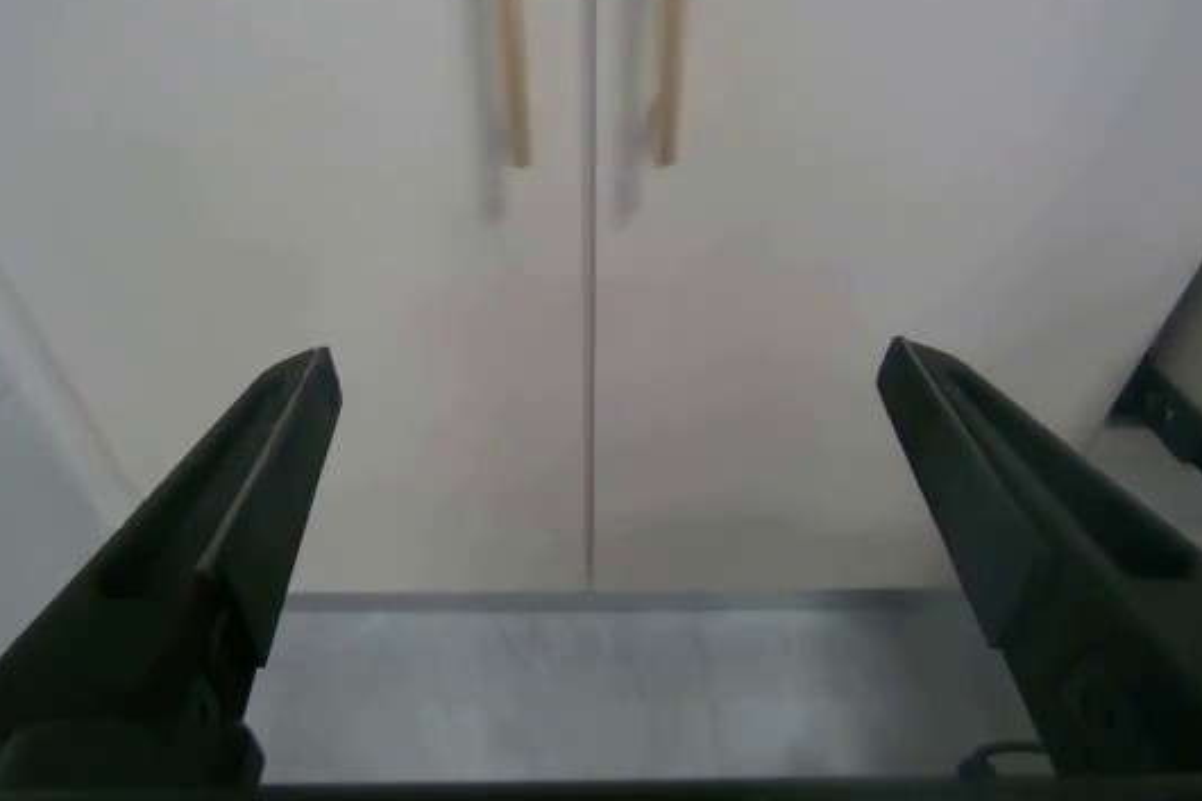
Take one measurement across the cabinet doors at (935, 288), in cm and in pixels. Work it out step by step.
Physical size ≈ 39.3 cm
Edge pixels: (599, 288), (1182, 288)
Apparent size = 1182 − 599 = 583 px
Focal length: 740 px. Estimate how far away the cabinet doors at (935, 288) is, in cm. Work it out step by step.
Depth = focal length × physical size ÷ apparent size = 740 × 39.3 ÷ 583 = 49.9 cm
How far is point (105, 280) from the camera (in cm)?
47.4
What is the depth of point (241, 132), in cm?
40.8
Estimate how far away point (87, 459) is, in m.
0.588
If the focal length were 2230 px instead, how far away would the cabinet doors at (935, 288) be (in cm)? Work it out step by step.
Depth = focal length × physical size ÷ apparent size = 2230 × 39.3 ÷ 583 = 150.3 cm
